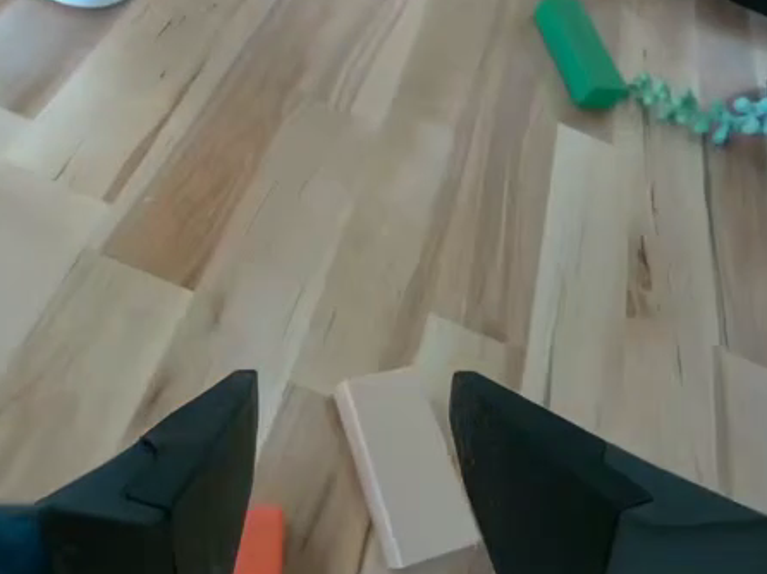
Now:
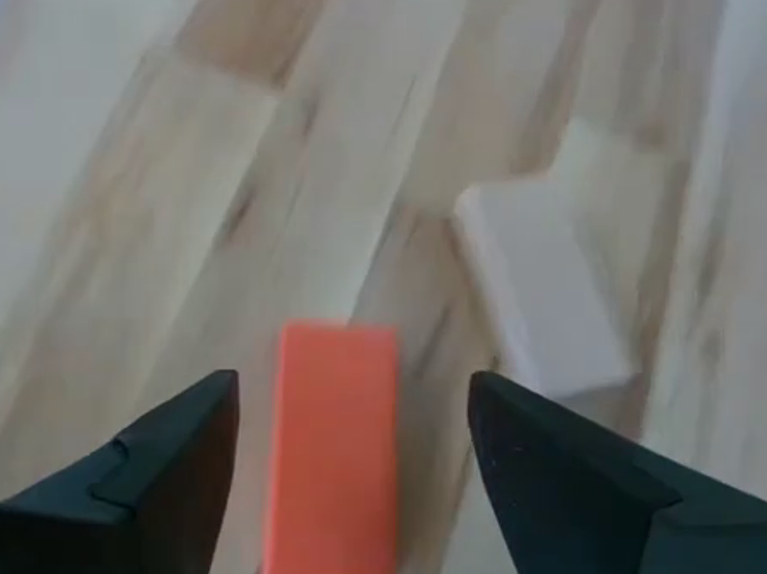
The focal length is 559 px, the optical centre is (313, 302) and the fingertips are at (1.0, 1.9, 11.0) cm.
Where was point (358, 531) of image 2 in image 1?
out of view
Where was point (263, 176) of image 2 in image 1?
[175, 368]
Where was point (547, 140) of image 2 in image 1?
[411, 338]
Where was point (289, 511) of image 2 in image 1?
out of view
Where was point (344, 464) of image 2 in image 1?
out of view
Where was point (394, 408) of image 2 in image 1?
out of view
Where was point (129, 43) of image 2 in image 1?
[64, 246]
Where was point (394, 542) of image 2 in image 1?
out of view
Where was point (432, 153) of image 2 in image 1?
[318, 346]
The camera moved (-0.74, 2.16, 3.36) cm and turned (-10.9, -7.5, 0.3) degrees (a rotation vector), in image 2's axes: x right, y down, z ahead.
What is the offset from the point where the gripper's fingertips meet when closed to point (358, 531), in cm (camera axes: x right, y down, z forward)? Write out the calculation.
In image 1: out of view, so can't triangulate
Depth by eye ≈ 12.7 cm
Right of the camera = (x - centre x) * depth / focal length = (358 - 313) * 12.7 / 559 = 1.0 cm
Down from the camera = (y - centre y) * depth / focal length = (531 - 302) * 12.7 / 559 = 5.2 cm
Offset = (right, down, depth) - fingertips = (1.0, 5.2, 12.7) - (1.0, 1.9, 11.0) = (0.0, 3.3, 1.7) cm
Would closing now pinch that exact spot? no
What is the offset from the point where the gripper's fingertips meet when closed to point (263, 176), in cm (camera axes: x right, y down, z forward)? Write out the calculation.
In image 1: (175, 368)
Lens distortion: small
Corrected for the turn = (175, 368) rotated by (10.9, 7.5, -0.3) degrees = (251, 261)
Disparity in y = 261 - 176 = 85 px
Pixels from centre = 261 - 302 = -41 px
Depth = (focal length * move down - pixels from centre * move ahead) / disparity = (559 * 2.16 - (-41) * 3.36) / 85 = (1207.44 - (-137.76)) / 85 = 1345.2 / 85 = 15.8 cm
Right of the camera = (x - centre x) * depth / focal length = (263 - 313) * 15.8 / 559 = -1.4 cm
Down from the camera = (y - centre y) * depth / focal length = (176 - 302) * 15.8 / 559 = -3.6 cm
Offset = (right, down, depth) - fingertips = (-1.4, -3.6, 15.8) - (1.0, 1.9, 11.0) = (-2.4, -5.5, 4.8) cm
Would closing now pinch that exact spot? no
